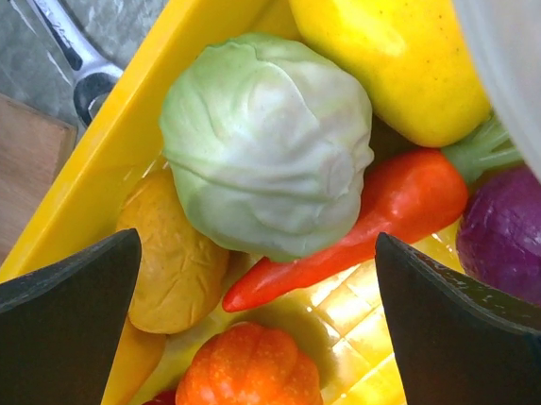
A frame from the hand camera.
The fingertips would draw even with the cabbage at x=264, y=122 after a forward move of 25 mm.
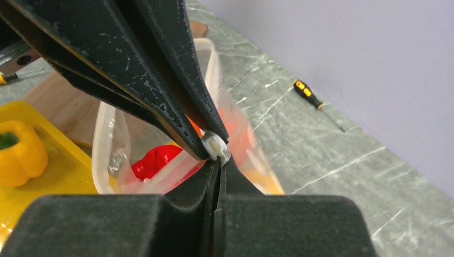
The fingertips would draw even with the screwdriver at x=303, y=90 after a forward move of 327 mm.
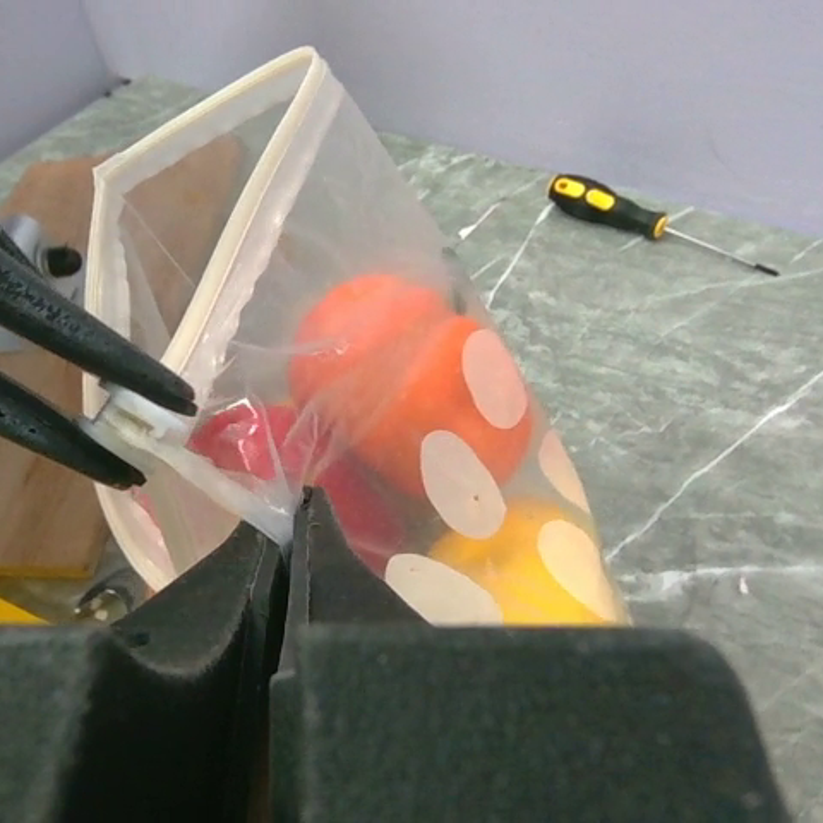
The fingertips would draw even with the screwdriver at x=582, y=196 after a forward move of 357 mm.
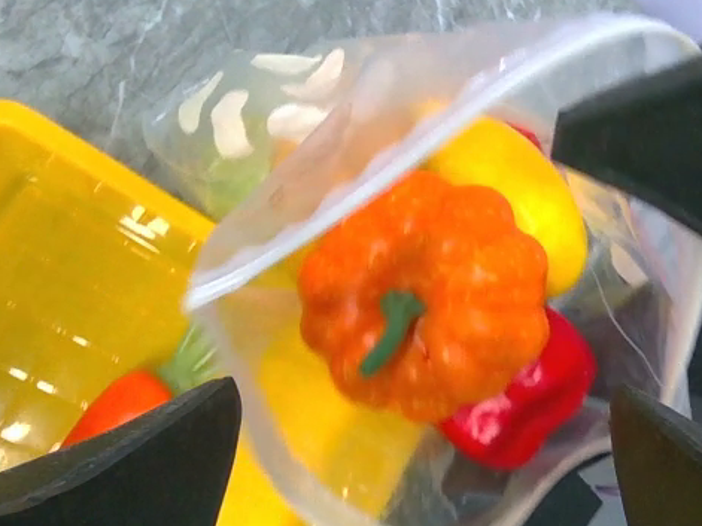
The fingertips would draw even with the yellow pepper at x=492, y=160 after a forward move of 137 mm.
